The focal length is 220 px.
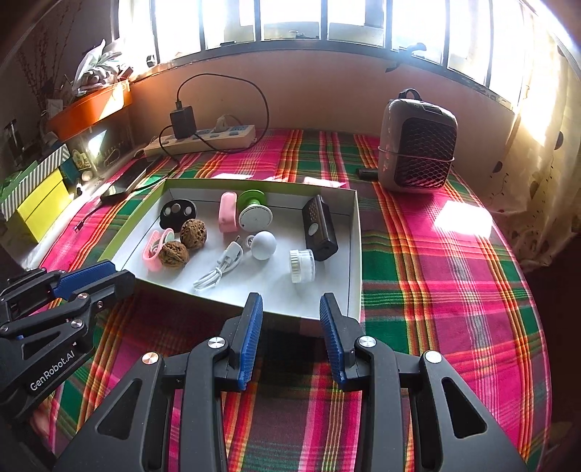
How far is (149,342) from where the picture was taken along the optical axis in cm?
14.9

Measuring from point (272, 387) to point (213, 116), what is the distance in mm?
557

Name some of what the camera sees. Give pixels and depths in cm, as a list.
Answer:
- white ribbed cap (301, 264): 17.2 cm
- grey heater (417, 152): 23.1 cm
- black remote (319, 228): 19.7 cm

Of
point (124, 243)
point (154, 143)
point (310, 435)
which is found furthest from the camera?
point (154, 143)

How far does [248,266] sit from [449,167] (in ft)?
0.97

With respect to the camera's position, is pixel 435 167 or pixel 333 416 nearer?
pixel 333 416

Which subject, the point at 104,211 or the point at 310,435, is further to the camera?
the point at 104,211

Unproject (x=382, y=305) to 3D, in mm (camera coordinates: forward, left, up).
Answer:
(171, -79, -52)

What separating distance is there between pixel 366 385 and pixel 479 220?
1.103 feet

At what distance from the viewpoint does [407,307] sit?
168 millimetres

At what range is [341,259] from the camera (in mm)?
206

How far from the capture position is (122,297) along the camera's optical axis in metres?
0.12

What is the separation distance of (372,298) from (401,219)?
124 millimetres

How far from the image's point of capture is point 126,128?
0.44m

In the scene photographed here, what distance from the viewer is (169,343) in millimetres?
150

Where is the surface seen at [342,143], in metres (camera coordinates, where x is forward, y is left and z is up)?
(0.411, -0.109, 0.202)

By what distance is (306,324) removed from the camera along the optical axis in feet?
0.46

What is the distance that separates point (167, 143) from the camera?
1.308 feet
